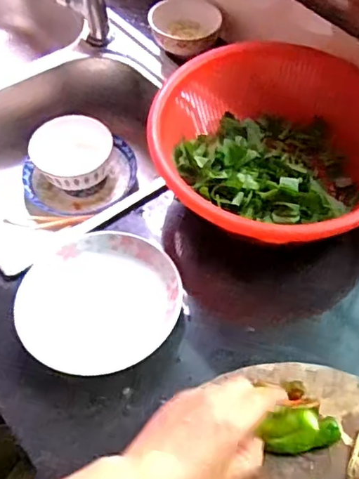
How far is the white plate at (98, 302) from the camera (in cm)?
59.2
